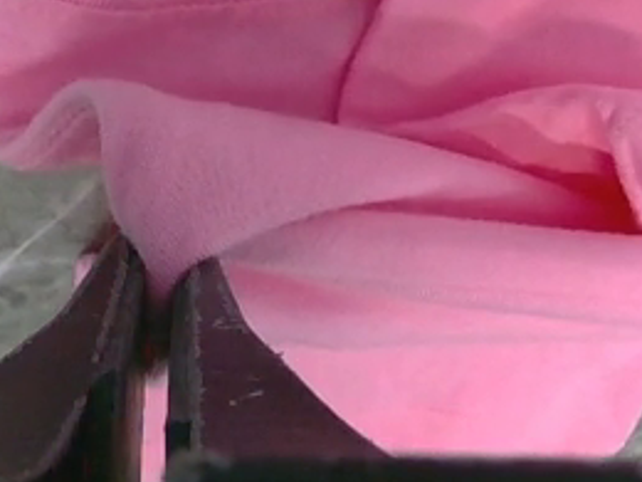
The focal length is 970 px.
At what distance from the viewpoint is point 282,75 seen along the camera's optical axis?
18.6cm

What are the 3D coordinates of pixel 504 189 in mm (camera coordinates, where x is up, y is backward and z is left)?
(11, -204, -37)

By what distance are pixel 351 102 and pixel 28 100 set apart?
2.50 inches

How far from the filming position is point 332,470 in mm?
34

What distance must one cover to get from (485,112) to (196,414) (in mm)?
131

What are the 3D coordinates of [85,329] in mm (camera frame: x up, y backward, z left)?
(-10, -104, 25)

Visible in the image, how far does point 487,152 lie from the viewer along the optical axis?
205 millimetres

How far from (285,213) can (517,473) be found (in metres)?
0.117

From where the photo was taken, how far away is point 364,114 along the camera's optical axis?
196mm

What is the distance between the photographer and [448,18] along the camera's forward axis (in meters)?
0.187

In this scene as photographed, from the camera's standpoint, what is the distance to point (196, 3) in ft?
0.559

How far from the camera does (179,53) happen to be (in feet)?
0.579

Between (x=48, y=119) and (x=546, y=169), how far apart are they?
0.341ft

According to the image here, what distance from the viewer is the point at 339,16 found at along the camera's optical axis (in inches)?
7.15

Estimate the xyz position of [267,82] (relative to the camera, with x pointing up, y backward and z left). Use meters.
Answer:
(0.031, -0.186, 0.010)

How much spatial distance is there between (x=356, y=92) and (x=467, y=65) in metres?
0.023

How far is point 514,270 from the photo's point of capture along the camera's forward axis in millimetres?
185
